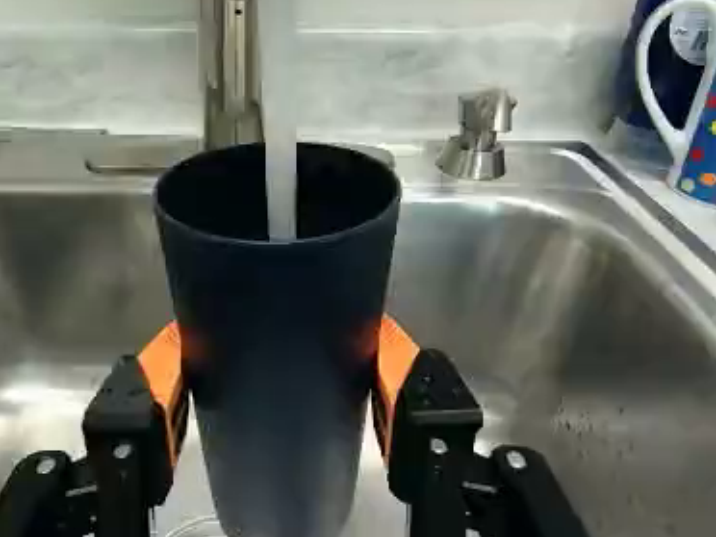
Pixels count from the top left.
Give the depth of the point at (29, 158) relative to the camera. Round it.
36 centimeters
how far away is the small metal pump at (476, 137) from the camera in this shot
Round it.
38 centimeters
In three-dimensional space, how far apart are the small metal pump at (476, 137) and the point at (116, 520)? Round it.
35 centimeters
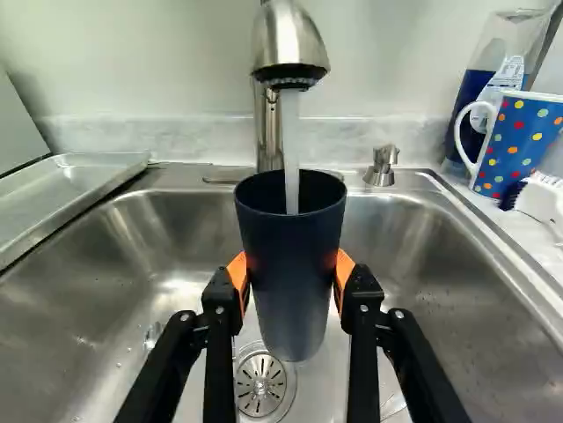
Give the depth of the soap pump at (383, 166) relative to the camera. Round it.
35 centimeters
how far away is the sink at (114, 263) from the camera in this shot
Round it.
35 centimeters
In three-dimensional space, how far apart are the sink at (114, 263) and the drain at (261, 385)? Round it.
30 centimeters
